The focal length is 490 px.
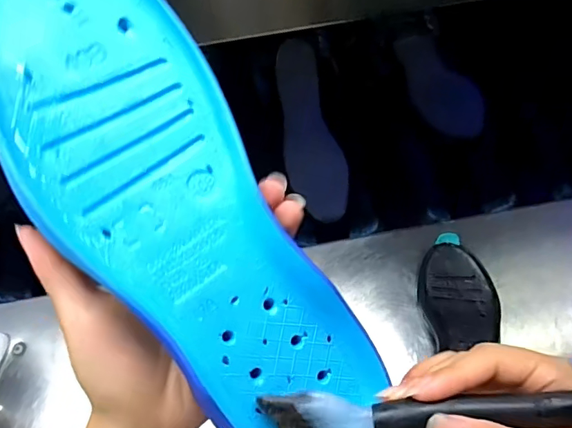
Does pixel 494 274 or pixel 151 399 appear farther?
pixel 494 274

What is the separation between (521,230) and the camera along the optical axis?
0.59 metres

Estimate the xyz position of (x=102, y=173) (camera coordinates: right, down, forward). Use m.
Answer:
(-0.082, -0.017, 0.225)

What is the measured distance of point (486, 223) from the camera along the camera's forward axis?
0.60 meters

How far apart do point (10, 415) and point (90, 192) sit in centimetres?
45.2

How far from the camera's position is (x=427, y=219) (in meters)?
0.67

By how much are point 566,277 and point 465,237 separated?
4.76 inches

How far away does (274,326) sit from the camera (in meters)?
0.23

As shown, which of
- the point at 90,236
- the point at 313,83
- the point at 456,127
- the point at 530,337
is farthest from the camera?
the point at 313,83

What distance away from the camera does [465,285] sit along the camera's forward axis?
54.8 centimetres

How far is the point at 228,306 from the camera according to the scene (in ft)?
0.75

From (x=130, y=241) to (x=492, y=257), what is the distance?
18.65 inches

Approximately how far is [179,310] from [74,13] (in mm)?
140

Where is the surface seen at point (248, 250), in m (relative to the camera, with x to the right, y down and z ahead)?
(-0.018, 0.018, 0.234)

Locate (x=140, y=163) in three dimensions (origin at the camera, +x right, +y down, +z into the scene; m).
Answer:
(-0.067, -0.023, 0.233)

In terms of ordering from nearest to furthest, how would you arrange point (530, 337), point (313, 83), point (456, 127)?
point (530, 337), point (456, 127), point (313, 83)

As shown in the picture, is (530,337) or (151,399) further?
(530,337)

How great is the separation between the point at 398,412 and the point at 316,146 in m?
0.51

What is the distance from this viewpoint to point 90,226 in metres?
0.22

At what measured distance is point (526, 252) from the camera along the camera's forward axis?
0.57 m

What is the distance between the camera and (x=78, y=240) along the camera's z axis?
212mm

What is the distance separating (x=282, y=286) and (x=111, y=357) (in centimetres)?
8.6

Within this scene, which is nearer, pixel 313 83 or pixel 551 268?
pixel 551 268
